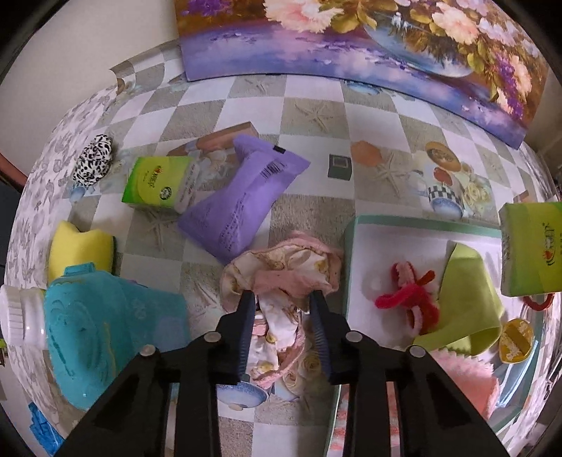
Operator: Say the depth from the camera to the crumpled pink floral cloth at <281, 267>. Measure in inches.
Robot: It's about 5.4 inches away.
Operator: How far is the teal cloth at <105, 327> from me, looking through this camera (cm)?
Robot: Estimated at 6.3 centimeters.
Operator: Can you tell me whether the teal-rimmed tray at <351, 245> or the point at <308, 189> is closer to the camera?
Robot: The teal-rimmed tray at <351, 245> is in front.
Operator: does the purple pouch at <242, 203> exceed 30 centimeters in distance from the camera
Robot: no
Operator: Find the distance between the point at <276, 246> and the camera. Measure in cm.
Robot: The camera is 14.2 centimeters from the point at <276, 246>.
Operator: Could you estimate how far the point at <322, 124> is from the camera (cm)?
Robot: 18.7 centimeters, roughly.
